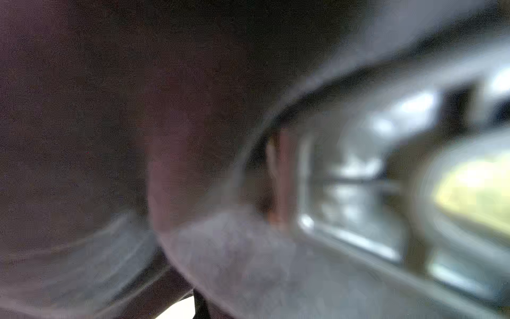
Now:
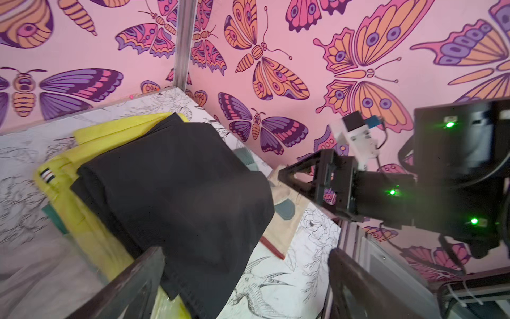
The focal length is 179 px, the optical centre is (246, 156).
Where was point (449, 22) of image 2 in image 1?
out of view
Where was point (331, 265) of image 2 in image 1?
on the gripper
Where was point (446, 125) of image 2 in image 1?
moved
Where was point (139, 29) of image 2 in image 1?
out of view
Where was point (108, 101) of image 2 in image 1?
out of view
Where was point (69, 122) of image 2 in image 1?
out of view
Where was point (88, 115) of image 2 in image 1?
out of view
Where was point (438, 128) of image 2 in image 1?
moved
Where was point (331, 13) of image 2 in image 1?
out of view
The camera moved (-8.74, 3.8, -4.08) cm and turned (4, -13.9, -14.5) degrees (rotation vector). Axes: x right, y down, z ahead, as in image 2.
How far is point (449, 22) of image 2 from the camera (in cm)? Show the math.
Same point in image 1: out of view, so can't triangulate
Depth ≈ 28.6 cm
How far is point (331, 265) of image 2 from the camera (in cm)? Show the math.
Same point in image 1: it moves with the camera, so can't triangulate
Depth ≈ 9.2 cm
